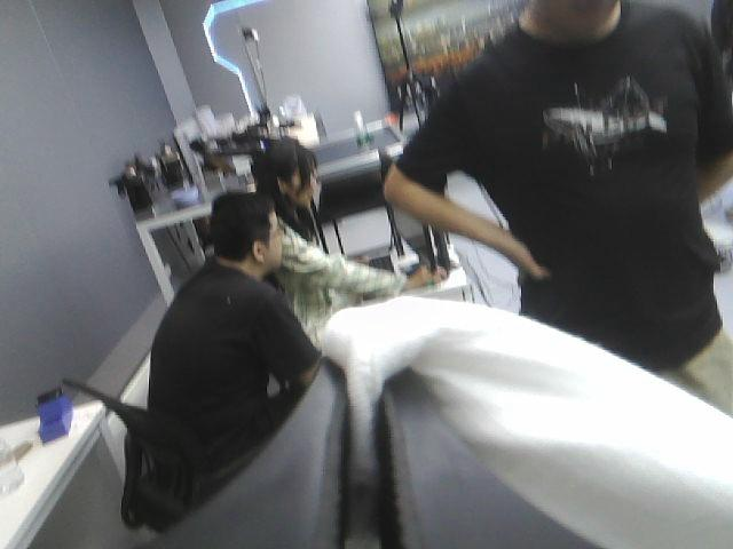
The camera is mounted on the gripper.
Taking depth into account, point 113,326 and point 395,55 are 3.49m apart.
In this image, the depth of point 331,42 is roughly 5.50m.
In camera coordinates, point 415,283 has a depth of 2.25m.
In camera coordinates, point 395,55 has a depth of 5.43m.
Of point 215,341 and point 113,326, nearest the camera position is point 215,341.
